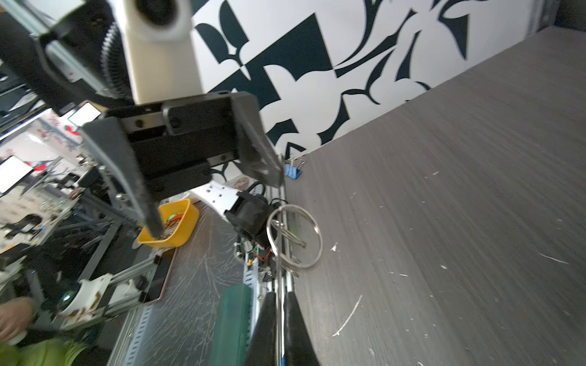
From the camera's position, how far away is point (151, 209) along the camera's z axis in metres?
0.10

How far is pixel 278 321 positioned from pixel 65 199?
11.047 ft

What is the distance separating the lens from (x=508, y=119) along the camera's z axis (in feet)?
1.30

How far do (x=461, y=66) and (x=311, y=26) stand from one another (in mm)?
443

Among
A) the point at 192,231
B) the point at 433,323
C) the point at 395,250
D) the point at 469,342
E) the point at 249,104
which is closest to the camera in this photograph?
the point at 249,104

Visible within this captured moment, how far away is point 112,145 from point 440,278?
420 millimetres

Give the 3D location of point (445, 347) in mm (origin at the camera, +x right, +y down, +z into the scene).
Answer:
(217, 199, 267)

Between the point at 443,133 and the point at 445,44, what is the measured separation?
0.27m

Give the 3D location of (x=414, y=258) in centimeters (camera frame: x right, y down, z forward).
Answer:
(22.6, 11.5, 34.2)

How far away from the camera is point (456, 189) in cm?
37.0

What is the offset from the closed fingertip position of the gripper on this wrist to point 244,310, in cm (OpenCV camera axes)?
(-7.0, 19.2, 32.9)

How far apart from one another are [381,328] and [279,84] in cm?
57.2

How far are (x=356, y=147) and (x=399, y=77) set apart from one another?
0.24 metres

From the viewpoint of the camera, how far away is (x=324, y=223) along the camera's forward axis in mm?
473

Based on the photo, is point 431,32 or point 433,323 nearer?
point 433,323

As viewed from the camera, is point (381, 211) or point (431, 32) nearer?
point (381, 211)

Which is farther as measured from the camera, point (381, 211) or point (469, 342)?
point (381, 211)

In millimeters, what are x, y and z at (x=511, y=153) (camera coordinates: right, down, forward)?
(407, -52, 360)

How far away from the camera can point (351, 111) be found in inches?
25.78

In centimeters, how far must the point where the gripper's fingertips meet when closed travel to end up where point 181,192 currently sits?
12.5

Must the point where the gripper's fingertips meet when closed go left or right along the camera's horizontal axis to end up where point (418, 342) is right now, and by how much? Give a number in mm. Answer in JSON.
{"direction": "right", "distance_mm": 194}

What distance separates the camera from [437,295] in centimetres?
30.1

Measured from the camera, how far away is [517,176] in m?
0.34

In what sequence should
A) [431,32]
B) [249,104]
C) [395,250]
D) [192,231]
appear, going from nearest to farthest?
[249,104] < [395,250] < [431,32] < [192,231]

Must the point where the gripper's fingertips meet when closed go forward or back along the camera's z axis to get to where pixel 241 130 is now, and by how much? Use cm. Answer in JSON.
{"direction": "forward", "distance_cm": 7.5}

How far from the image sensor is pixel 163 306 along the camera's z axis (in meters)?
0.58

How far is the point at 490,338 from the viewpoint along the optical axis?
253 millimetres
